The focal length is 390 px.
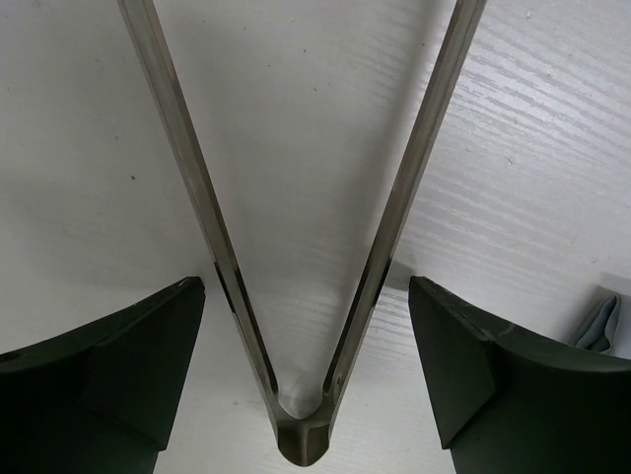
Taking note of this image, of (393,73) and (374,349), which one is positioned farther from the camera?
(374,349)

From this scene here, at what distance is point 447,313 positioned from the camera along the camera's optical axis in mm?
106

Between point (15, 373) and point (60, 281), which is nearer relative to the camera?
point (15, 373)

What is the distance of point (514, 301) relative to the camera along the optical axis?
155 mm

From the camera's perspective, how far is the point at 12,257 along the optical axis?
0.483 feet

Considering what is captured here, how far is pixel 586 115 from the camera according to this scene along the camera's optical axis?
0.423 ft

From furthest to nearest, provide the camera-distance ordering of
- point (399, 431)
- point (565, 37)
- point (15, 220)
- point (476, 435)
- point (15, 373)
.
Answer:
point (399, 431)
point (15, 220)
point (565, 37)
point (476, 435)
point (15, 373)

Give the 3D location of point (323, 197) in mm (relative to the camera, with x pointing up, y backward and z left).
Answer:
(16, -139, -2)

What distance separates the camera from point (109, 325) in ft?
0.316

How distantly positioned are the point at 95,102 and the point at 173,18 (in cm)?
3.8

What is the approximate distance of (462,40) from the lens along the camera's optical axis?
0.396ft

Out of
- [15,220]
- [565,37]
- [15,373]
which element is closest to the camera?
[15,373]

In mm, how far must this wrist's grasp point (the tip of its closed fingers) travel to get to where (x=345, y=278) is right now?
17

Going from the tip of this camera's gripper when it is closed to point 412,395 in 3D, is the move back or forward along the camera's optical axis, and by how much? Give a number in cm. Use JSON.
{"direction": "forward", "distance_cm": 2.3}

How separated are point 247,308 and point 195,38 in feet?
0.321

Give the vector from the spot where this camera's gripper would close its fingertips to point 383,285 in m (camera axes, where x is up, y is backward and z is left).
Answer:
(-0.001, -0.003, -0.031)

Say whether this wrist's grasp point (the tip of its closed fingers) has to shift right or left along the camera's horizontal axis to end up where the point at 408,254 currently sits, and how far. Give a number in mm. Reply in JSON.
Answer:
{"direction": "right", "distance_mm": 40}

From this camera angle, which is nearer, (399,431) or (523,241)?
(523,241)

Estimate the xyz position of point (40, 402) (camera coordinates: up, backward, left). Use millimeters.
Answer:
(-27, -65, 47)

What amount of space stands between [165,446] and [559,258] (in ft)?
0.506

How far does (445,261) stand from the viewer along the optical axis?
0.488 feet

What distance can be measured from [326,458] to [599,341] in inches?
5.17

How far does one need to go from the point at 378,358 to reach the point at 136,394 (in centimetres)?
9.9

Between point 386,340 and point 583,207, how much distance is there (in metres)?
0.090

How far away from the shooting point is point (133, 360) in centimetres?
9.7

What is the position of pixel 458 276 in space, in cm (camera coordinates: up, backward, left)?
(-1.3, -15.1, -5.5)

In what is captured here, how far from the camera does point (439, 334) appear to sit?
0.113 m
